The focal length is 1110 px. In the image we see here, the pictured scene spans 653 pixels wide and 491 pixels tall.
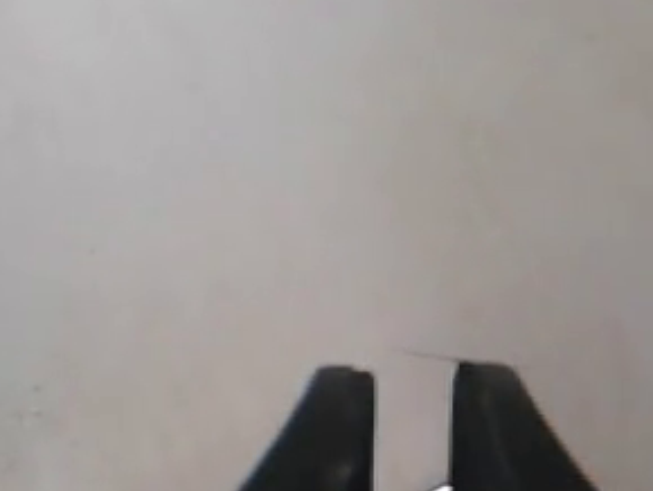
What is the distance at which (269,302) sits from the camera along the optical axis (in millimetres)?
245

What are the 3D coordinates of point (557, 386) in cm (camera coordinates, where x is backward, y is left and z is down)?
(-23.4, -4.9, 3.0)

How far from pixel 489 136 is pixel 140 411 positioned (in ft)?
0.316

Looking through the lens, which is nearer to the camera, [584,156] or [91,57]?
[584,156]

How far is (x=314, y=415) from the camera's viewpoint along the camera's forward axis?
0.343 ft

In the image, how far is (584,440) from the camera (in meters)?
0.230

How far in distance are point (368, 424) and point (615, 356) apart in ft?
0.452

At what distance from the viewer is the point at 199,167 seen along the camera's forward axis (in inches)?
10.05

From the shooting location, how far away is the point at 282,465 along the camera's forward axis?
3.75 inches

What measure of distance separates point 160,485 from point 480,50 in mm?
118

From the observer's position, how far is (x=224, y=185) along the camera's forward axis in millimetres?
253

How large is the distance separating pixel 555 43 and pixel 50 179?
4.72 inches

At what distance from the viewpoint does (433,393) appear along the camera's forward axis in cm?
23.6

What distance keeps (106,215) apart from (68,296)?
0.020m

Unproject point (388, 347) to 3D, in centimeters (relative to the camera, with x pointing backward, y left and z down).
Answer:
(-24.0, -1.3, 2.2)

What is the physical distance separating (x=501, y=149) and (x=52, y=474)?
0.386ft

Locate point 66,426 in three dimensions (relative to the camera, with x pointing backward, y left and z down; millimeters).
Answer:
(-244, 54, 38)

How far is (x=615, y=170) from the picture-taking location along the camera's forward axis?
24.4 cm

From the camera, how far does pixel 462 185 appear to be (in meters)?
0.247
